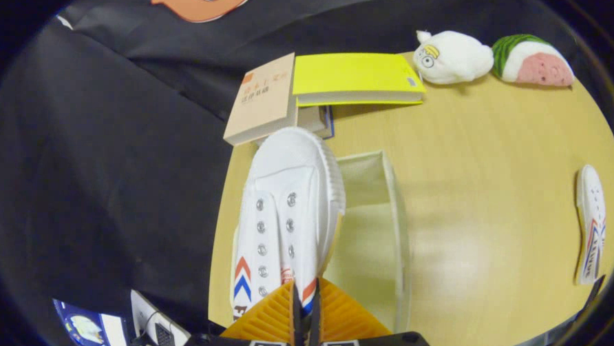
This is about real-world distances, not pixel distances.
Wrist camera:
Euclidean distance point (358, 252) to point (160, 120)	911mm
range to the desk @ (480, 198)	275mm
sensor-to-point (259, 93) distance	466mm
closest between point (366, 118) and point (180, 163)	Point (366, 118)
